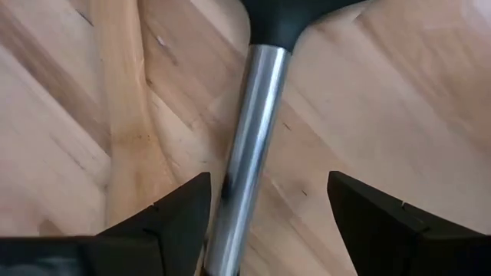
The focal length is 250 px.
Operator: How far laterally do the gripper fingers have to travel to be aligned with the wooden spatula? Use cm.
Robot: Compared with the fingertips, the wooden spatula sits off to the side by 6.5 cm left.
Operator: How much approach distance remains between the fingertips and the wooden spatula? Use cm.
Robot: Along where the gripper points, the separation between its tips and the wooden spatula is 1.4 cm.
